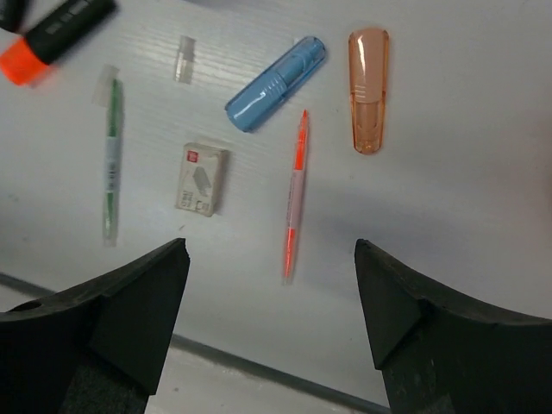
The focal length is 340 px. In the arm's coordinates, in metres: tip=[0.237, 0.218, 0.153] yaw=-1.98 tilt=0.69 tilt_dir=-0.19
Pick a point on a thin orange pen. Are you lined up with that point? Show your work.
Thin orange pen: at (299, 166)
Spot straight below the gripper: (305, 197)
Error right in the picture ≈ -0.005 m
Error up in the picture ≈ 0.025 m
Picture right, in the arm's axes = (cos(yaw), sin(yaw)) = (cos(-1.98), sin(-1.98)) = (-0.398, -0.917)
Picture up, in the arm's axes = (-sin(yaw), cos(yaw)) = (0.917, -0.398)
Move = error right · picture right + error up · picture up = -0.005 · (-0.398, -0.917) + 0.025 · (0.917, -0.398) = (0.025, -0.005) m
Goal = tip + move = (0.237, 0.218) + (0.025, -0.005) = (0.262, 0.213) m
Distance to move = √(0.025² + (-0.005)²) = 0.025 m
Lined up (within 0.02 m)? 0.025 ≥ 0.02, so no
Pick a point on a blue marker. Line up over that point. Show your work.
Blue marker: at (252, 107)
Spot straight below the gripper: (305, 197)
Error right in the picture ≈ -0.038 m
Error up in the picture ≈ 0.068 m
Picture right, in the arm's axes = (cos(yaw), sin(yaw)) = (cos(-1.98), sin(-1.98)) = (-0.398, -0.917)
Picture up, in the arm's axes = (-sin(yaw), cos(yaw)) = (0.917, -0.398)
Move = error right · picture right + error up · picture up = -0.038 · (-0.398, -0.917) + 0.068 · (0.917, -0.398) = (0.077, 0.008) m
Goal = tip + move = (0.237, 0.218) + (0.077, 0.008) = (0.314, 0.226) m
Distance to move = √(0.077² + 0.008²) = 0.077 m
Lined up before moving (within 0.02 m)? 0.077 ≥ 0.02, so no
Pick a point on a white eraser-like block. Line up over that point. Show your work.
White eraser-like block: at (203, 159)
Spot straight below the gripper: (305, 197)
Error right in the picture ≈ -0.076 m
Error up in the picture ≈ 0.030 m
Picture right, in the arm's axes = (cos(yaw), sin(yaw)) = (cos(-1.98), sin(-1.98)) = (-0.398, -0.917)
Picture up, in the arm's axes = (-sin(yaw), cos(yaw)) = (0.917, -0.398)
Move = error right · picture right + error up · picture up = -0.076 · (-0.398, -0.917) + 0.030 · (0.917, -0.398) = (0.058, 0.058) m
Goal = tip + move = (0.237, 0.218) + (0.058, 0.058) = (0.295, 0.276) m
Distance to move = √(0.058² + 0.058²) = 0.082 m
Lined up before moving (within 0.02 m)? 0.082 ≥ 0.02, so no
